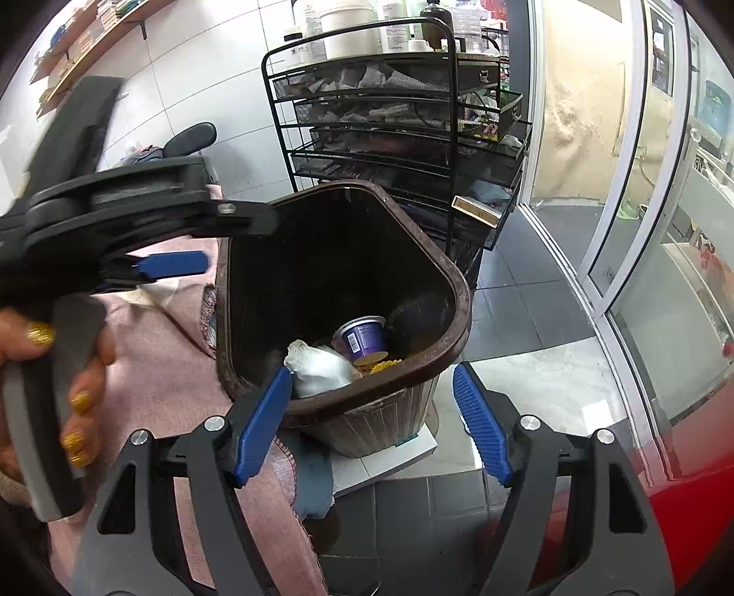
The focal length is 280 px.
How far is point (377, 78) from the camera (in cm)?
39.6
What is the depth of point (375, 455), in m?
0.398
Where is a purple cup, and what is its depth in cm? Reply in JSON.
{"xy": [363, 336], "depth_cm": 46.1}
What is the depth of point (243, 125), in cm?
101.0
